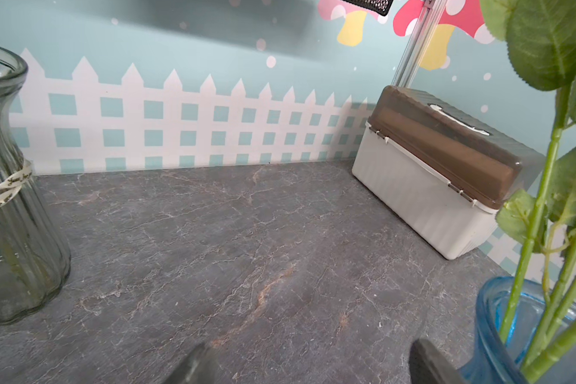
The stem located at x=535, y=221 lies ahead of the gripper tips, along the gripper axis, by 9.4 centimeters.
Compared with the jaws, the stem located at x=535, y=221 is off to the right.
